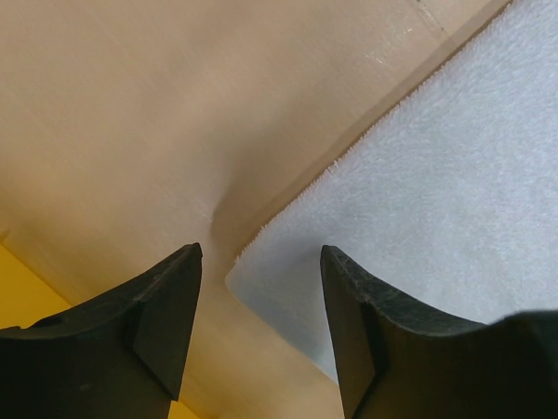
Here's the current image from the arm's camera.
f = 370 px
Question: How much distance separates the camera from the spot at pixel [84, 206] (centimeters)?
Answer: 16.8 centimetres

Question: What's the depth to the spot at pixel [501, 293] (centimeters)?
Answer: 15.7 centimetres

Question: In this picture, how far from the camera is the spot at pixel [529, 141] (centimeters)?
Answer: 14.1 centimetres

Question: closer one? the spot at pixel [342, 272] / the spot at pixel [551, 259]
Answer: the spot at pixel [342, 272]

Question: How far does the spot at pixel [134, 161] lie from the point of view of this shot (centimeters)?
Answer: 16.0 centimetres

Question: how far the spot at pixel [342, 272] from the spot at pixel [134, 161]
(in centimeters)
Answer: 10.6 centimetres

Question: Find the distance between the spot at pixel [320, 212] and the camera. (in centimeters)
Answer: 15.6 centimetres

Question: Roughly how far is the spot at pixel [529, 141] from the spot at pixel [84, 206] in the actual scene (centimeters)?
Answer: 19.1 centimetres

